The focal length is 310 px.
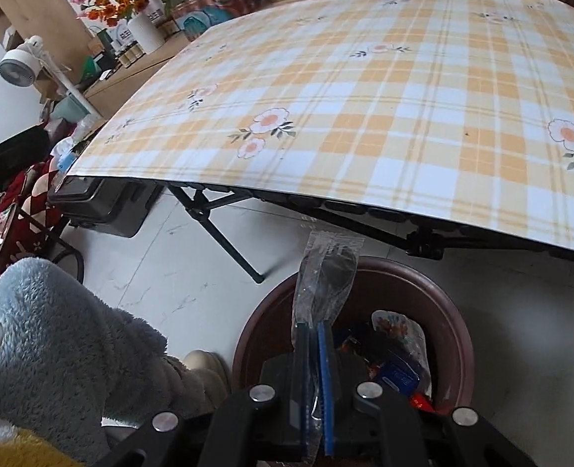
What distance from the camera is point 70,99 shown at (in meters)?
1.363

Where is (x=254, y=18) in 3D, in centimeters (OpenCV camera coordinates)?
(-8.7, -50.6, 58.8)

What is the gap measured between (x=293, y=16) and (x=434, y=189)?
1.683ft

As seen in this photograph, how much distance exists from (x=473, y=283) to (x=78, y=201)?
130.9cm

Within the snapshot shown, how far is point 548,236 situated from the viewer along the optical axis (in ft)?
0.424

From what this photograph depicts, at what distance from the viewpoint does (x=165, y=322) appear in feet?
2.774

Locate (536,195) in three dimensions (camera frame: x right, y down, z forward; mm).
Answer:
(156, -28, 145)

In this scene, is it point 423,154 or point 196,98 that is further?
point 196,98

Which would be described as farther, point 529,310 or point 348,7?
point 529,310

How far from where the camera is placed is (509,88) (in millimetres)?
201

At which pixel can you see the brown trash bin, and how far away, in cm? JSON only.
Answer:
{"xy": [454, 331], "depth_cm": 26.2}

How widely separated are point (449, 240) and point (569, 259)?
0.213 metres

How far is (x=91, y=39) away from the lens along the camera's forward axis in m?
1.380

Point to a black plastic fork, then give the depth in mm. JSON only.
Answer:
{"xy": [327, 268], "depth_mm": 147}

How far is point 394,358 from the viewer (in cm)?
35.5

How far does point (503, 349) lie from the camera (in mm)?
478

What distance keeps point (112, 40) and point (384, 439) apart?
197.4cm

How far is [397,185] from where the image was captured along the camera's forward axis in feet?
0.615

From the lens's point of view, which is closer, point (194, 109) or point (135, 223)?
point (194, 109)
